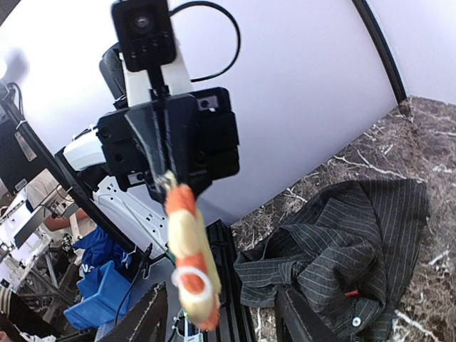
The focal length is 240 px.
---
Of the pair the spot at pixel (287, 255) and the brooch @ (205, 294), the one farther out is the spot at pixel (287, 255).
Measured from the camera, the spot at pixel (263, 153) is 64.4 cm away.
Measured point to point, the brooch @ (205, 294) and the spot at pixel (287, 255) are 35.2 cm apart.
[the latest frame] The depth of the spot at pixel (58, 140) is 59.3 cm.
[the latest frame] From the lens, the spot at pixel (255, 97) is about 59.8 cm away.
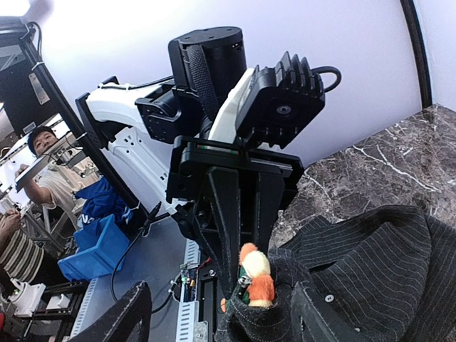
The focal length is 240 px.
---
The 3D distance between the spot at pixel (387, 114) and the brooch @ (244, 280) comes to 73.1 cm.
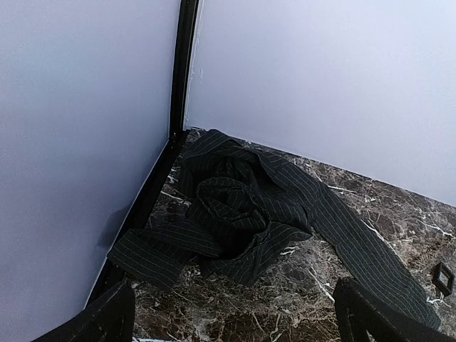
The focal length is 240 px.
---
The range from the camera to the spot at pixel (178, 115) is 59.8 cm.
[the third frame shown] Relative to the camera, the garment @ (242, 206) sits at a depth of 40.9 cm.
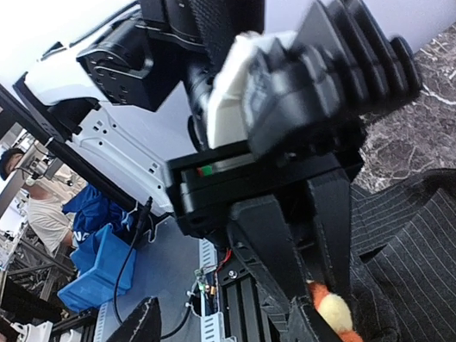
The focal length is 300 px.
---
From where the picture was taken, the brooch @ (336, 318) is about 9.6 cm away.
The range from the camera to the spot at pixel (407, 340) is 20.8 cm.
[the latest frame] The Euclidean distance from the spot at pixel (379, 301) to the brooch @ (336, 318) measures 5.8 cm.
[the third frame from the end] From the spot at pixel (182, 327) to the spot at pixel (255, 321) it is 39.3 cm.
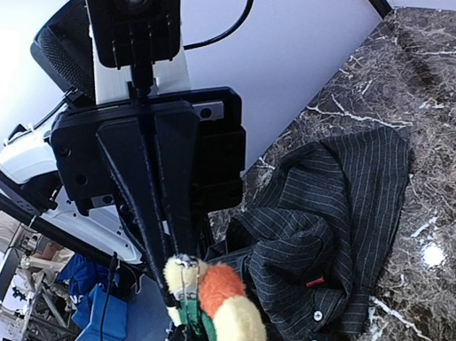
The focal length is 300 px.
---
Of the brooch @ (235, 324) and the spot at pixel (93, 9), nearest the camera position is the brooch @ (235, 324).
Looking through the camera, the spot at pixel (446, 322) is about 22.6 cm away.
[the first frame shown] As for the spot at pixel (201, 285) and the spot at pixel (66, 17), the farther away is the spot at pixel (66, 17).
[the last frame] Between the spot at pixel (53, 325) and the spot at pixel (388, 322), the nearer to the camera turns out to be the spot at pixel (388, 322).
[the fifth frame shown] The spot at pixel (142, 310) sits 72.8 cm from the camera.
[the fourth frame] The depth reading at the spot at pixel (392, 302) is 24.1 cm.
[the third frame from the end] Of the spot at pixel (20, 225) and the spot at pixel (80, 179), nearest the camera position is the spot at pixel (20, 225).
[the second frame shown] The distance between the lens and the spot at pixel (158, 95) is 28.6 cm.
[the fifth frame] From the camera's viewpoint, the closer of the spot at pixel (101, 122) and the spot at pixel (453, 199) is the spot at pixel (101, 122).
